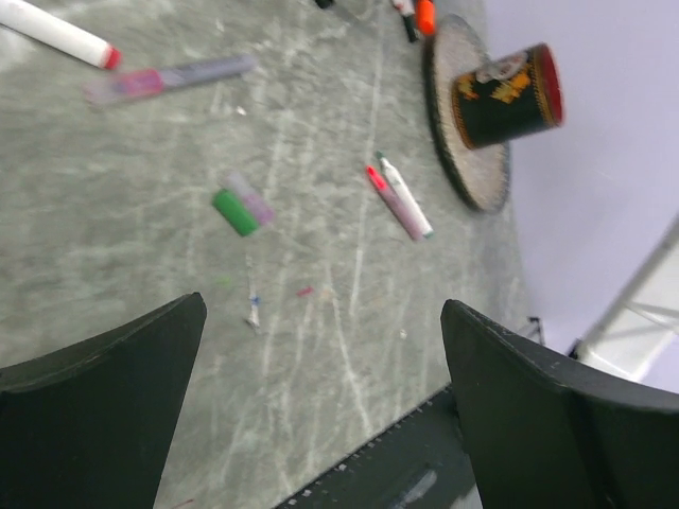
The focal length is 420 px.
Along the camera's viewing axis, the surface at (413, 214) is 16 in out.
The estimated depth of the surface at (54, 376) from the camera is 3 in.
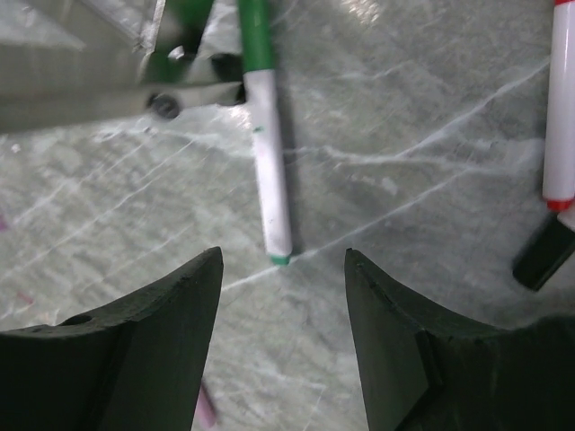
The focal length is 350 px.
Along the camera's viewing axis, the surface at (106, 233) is 9 in out.
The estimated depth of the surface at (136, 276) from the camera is 9 in.
